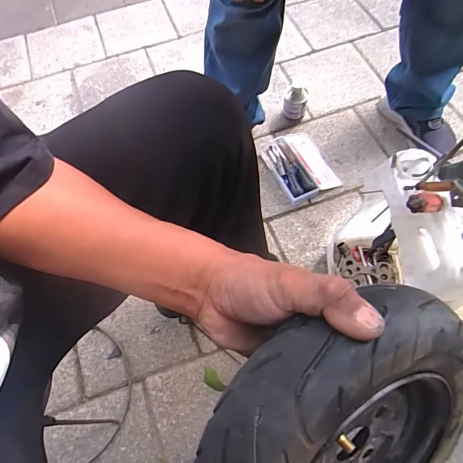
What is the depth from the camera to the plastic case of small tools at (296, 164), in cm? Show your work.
Edge pixels: (275, 137), (315, 195)
Actual size across the line of sight ~ 18.4 cm
Size in the image = sqrt((315 - 275)**2 + (195 - 137)**2) = 70 px
Focal length ~ 350 px
Depth = focal length * actual size / size in the image = 350 * 18.4 / 70 = 92.0 cm
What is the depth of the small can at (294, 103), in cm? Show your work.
Edge pixels: (294, 86), (294, 121)
Actual size across the line of sight ~ 9.7 cm
Size in the image = 121 - 86 = 35 px
Depth = focal length * actual size / size in the image = 350 * 9.7 / 35 = 97.0 cm
